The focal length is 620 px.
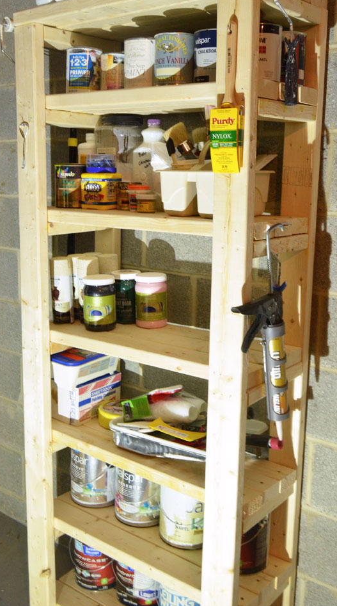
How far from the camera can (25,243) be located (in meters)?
1.62

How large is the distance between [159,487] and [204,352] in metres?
0.49

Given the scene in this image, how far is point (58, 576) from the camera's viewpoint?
2040mm

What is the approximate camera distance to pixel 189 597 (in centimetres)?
143

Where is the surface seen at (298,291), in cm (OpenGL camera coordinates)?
(31, 3, -145)

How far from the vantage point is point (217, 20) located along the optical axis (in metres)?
1.15

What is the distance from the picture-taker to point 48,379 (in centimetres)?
167

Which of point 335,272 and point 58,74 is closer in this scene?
point 335,272

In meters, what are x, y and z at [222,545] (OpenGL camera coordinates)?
(0.12, -0.52, -1.33)

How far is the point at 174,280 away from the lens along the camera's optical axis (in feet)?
5.79

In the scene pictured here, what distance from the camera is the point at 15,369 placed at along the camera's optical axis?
224cm

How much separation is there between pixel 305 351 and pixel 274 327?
31 cm

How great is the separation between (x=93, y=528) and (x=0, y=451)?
0.81m

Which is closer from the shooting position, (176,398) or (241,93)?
(241,93)

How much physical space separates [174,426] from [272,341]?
1.53 ft

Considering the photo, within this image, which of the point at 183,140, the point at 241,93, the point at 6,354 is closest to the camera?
the point at 241,93

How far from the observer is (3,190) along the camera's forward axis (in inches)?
84.2

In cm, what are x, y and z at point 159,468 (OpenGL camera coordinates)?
(-2, -39, -146)

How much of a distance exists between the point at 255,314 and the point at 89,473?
2.74 ft

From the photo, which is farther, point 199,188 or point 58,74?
point 58,74

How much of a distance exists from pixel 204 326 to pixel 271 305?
1.71 feet

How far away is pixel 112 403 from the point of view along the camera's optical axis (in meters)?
1.76

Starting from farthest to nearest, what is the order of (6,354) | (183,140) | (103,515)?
(6,354) → (103,515) → (183,140)
